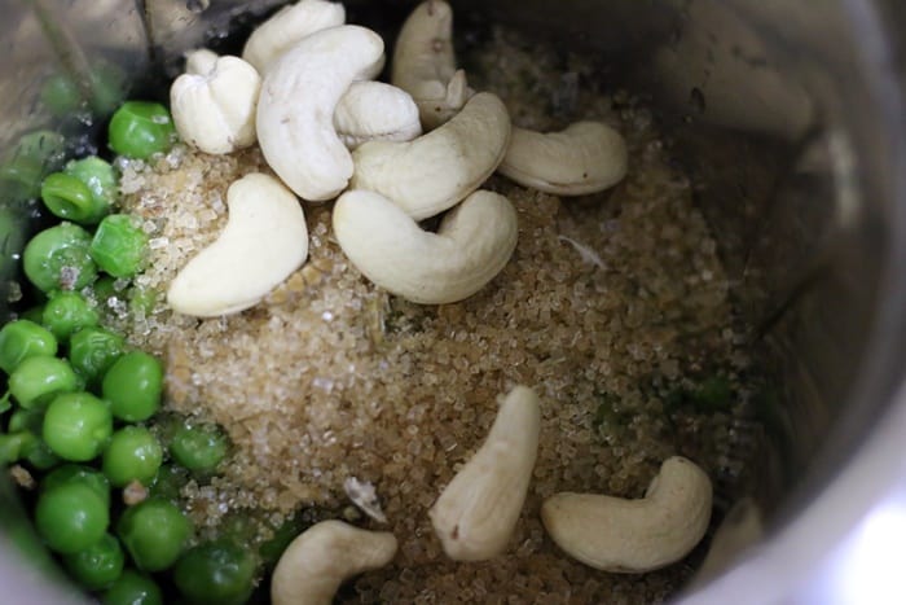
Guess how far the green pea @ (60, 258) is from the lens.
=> 20.6 cm.
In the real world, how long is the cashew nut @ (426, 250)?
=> 2.3 cm.
